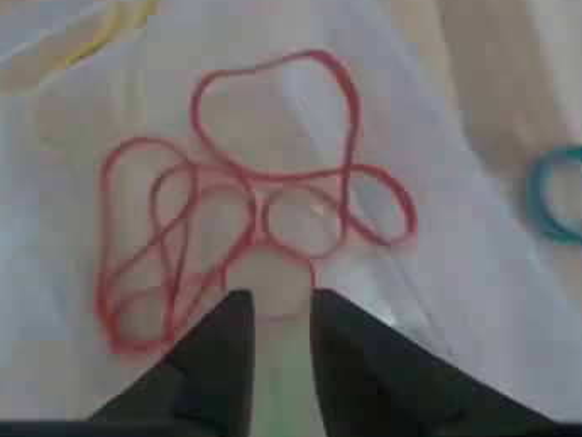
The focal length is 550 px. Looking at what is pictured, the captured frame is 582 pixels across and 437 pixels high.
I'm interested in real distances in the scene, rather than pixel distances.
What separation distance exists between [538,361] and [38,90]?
0.702 ft

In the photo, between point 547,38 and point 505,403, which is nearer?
point 505,403

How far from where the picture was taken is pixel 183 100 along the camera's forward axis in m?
0.213

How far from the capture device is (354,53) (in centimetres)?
21.8

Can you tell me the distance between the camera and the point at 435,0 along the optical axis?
0.729ft

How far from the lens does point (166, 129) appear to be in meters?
0.210

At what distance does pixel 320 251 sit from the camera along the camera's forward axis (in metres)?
0.205

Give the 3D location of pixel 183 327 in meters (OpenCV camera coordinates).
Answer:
(-0.040, 0.040, 0.198)

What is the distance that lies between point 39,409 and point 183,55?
146mm

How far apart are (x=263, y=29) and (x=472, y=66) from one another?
3.23 inches

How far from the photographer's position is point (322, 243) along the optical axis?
0.673ft

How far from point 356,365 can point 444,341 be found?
0.433 feet

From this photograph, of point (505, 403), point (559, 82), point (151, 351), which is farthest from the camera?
point (559, 82)

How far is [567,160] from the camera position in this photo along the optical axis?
213 millimetres

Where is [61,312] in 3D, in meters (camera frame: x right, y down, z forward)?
(-0.086, 0.035, 0.198)

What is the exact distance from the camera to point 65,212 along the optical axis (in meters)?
0.204

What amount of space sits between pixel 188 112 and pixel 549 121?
136 mm

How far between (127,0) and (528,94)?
0.530ft

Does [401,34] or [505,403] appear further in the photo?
[401,34]

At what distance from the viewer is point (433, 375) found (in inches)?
2.86

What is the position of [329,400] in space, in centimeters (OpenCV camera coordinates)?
(0.6, 3.0, 9.3)

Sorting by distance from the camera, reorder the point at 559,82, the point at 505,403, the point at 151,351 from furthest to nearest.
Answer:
the point at 559,82, the point at 151,351, the point at 505,403

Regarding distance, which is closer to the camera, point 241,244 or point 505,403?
point 505,403
